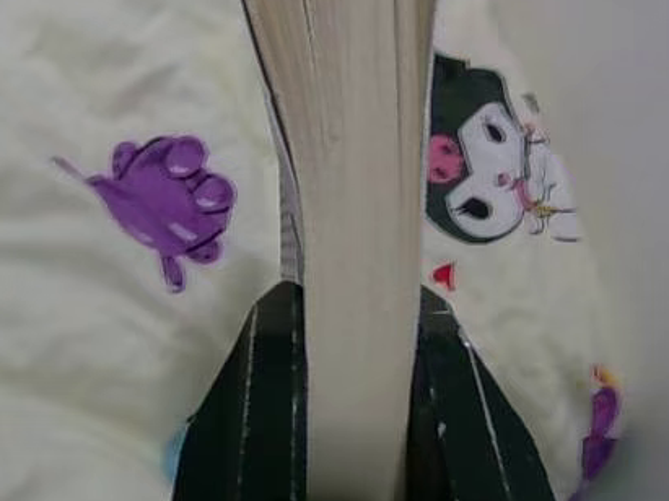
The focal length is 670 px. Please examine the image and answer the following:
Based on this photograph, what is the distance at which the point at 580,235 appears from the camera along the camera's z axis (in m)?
0.613

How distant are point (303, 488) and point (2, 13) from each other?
38.0 cm

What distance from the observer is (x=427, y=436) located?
0.071m

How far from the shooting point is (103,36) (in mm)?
388

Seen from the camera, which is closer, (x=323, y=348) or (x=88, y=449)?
(x=323, y=348)

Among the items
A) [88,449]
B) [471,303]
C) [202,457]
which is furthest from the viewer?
[471,303]

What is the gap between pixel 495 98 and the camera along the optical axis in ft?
1.937

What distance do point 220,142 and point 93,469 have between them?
206 millimetres

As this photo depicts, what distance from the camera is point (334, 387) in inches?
2.95

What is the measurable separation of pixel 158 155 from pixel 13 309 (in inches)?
4.84

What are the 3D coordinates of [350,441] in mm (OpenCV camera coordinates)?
(2, 21, 74)

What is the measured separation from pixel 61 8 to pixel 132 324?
19.5cm

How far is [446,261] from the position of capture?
50.7 centimetres

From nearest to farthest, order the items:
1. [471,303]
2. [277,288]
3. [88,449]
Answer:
[277,288] → [88,449] → [471,303]

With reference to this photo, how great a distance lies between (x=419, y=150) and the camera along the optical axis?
0.081 meters

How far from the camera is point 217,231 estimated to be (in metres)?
0.388

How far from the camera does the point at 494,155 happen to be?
564 mm

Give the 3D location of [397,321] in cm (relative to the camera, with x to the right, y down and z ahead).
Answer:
(0.7, 0.8, 7.7)

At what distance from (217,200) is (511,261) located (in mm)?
259

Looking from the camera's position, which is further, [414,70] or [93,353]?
[93,353]

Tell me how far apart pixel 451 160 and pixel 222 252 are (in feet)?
0.777

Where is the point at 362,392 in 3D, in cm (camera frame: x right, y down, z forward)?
(0.3, 1.6, 7.5)
